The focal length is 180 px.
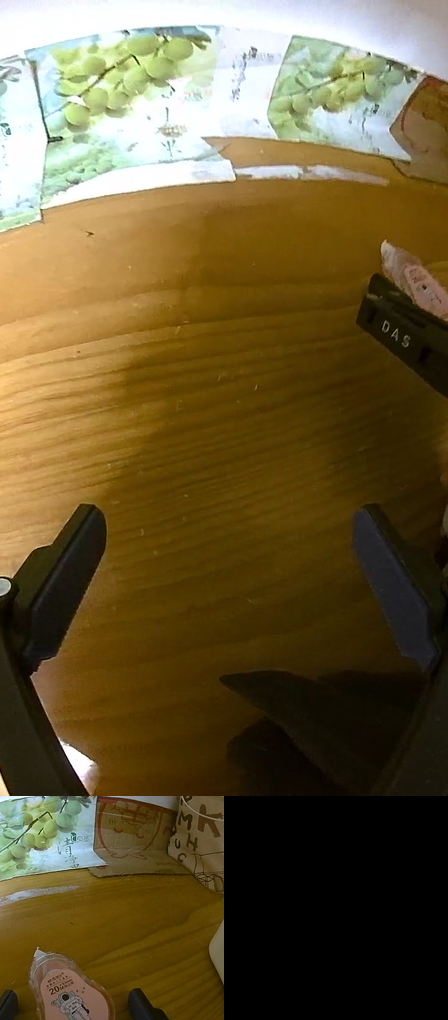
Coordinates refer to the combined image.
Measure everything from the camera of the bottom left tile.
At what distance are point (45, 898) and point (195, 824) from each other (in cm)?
26.9

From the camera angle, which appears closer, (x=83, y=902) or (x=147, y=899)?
(x=83, y=902)

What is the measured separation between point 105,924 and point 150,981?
0.068 m

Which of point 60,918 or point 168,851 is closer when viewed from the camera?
point 60,918

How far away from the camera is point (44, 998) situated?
88 mm

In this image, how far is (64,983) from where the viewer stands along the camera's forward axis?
98mm

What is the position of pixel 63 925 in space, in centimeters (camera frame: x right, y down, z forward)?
(-4.5, 1.6, 15.9)

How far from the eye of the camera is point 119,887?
222 mm

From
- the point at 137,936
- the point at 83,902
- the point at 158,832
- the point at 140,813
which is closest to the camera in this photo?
the point at 137,936

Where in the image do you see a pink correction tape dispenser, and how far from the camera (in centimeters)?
[71,1006], 8.7 centimeters

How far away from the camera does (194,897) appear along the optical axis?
0.790ft

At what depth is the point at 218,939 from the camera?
145mm

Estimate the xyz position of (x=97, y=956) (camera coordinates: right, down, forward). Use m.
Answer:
(-0.012, 0.039, 0.139)

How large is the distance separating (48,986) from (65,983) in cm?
1.1

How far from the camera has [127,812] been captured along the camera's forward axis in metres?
0.272

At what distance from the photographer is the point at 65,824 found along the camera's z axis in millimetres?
241

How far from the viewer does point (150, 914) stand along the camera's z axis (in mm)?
191

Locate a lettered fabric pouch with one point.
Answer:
(214, 837)

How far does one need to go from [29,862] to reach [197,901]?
0.823 feet
